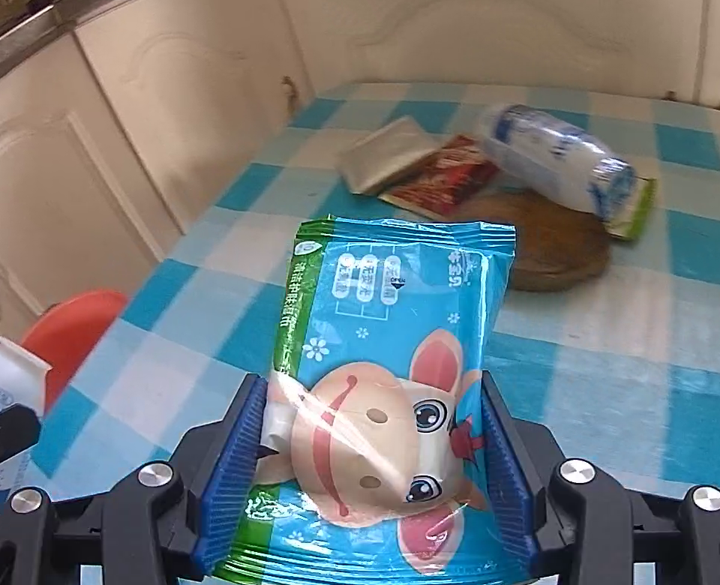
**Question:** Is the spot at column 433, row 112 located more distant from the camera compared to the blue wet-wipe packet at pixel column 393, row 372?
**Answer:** yes

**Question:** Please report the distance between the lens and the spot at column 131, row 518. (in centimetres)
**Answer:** I'd estimate 6.6 centimetres.

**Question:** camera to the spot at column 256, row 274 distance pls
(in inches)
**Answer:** Somewhere near 10.9 inches.

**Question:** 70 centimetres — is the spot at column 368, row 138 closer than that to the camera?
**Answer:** yes

